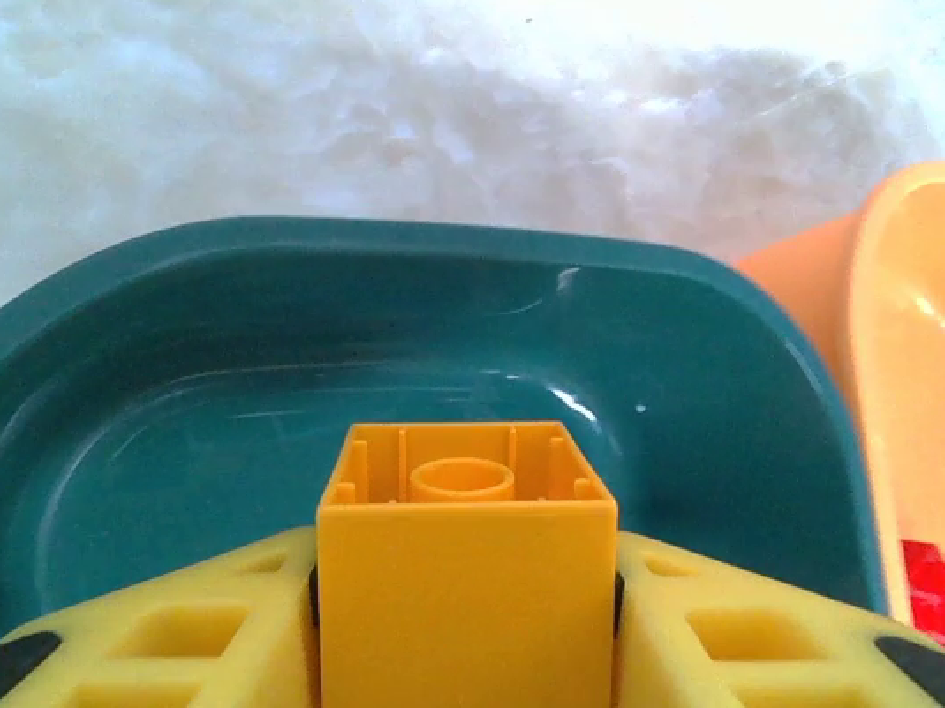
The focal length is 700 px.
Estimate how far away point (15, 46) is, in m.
0.143
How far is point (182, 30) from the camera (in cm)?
15.9
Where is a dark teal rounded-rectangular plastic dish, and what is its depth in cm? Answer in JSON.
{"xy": [172, 412], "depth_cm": 14.2}
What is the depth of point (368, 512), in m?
0.072
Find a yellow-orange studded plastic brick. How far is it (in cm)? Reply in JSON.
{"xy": [467, 588], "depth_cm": 7.4}
